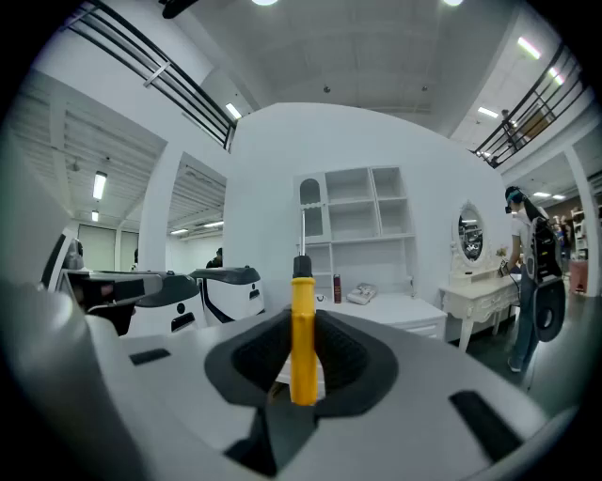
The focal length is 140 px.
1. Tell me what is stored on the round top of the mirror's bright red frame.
The mirror's frame is white, not red.
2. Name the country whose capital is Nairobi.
Kenya
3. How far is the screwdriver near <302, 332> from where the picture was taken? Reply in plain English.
In camera coordinates, the screwdriver near <302, 332> has a depth of 0.10 meters.
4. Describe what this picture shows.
A fisheye view from a gripper holding a yellow-handled tool upright in a white room with shelves, a dressing table with an oval mirror, and a person standing at the right.
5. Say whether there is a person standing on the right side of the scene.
Yes, there is.
